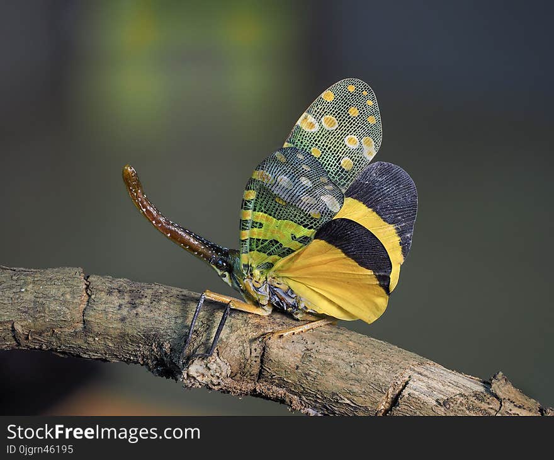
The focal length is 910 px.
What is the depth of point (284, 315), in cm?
14.5
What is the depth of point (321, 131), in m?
0.144
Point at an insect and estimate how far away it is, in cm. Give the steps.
Location: (311, 222)
Edges: (186, 348), (379, 116)
Size in the image = √((379 - 186)² + (348 - 116)²) = 302 px
Actual size ≈ 4.7 cm
Distance = focal length × actual size / size in the image = 910 × 4.7 / 302 = 14.2 cm
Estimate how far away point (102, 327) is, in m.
0.142
